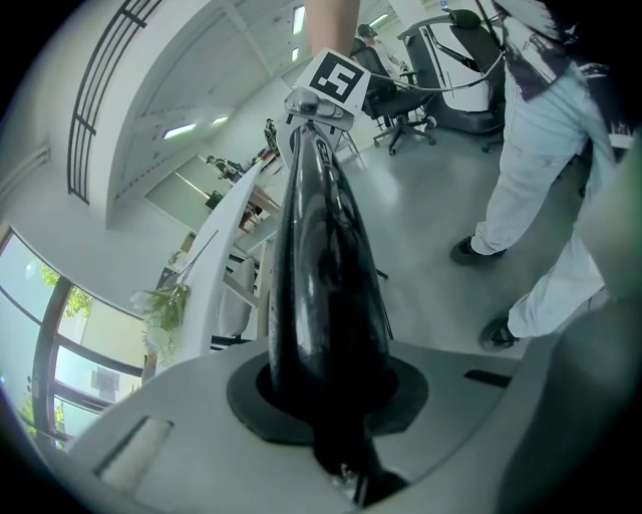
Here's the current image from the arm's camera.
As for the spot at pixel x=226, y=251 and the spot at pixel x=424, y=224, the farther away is the spot at pixel x=424, y=224.
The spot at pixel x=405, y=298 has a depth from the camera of 0.73 meters.
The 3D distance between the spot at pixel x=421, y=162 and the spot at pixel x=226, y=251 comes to 1.55 meters.
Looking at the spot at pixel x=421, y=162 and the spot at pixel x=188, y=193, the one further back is the spot at pixel x=188, y=193.
